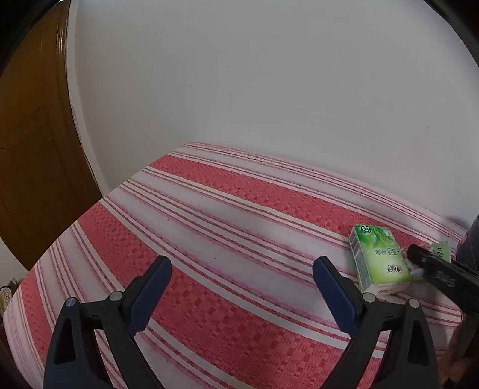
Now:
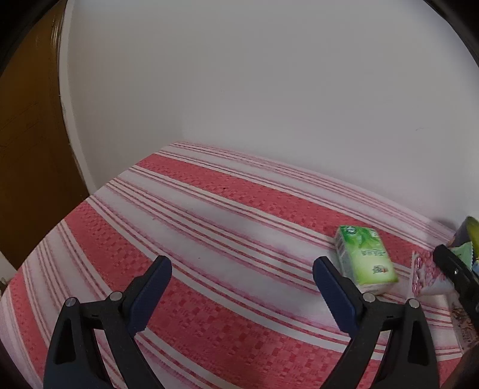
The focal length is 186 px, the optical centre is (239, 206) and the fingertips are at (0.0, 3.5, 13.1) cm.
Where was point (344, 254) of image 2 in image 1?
[358, 253]
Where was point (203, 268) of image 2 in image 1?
[219, 268]
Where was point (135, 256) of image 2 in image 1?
[150, 256]
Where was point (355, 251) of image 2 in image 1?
[369, 250]
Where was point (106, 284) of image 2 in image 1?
[120, 284]
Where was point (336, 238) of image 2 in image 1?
[350, 237]
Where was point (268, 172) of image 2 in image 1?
[282, 172]
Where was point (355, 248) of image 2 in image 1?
[370, 247]
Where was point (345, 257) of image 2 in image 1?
[359, 256]
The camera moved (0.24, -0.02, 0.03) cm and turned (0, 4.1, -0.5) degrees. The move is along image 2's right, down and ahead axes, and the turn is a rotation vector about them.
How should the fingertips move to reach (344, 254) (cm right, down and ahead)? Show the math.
In image 1: (358, 253)
Lens distortion: too large to triangulate
Depth by eye ≈ 16.5 cm
Right of the camera ≈ 10.7 cm
Down from the camera ≈ 4.9 cm
Offset = (right, down, depth) − fingertips = (10.7, 4.9, 16.5) − (0.0, 3.5, 13.1) = (10.7, 1.4, 3.4) cm
Would closing now pinch that exact spot? no
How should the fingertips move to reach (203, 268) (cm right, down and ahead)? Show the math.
In image 1: (219, 268)
Lens distortion: small
With the camera's turn undone = (219, 268) rotated by (0, -4.1, 0.5) degrees = (205, 268)
Parallax in x = 205 − 203 = 2 px, too small to triangulate
Depth by eye ≈ 17.2 cm
Right of the camera ≈ -3.5 cm
Down from the camera ≈ 6.1 cm
Offset = (right, down, depth) − fingertips = (-3.5, 6.1, 17.2) − (0.0, 3.5, 13.1) = (-3.5, 2.6, 4.1) cm
Would closing now pinch that exact spot? no
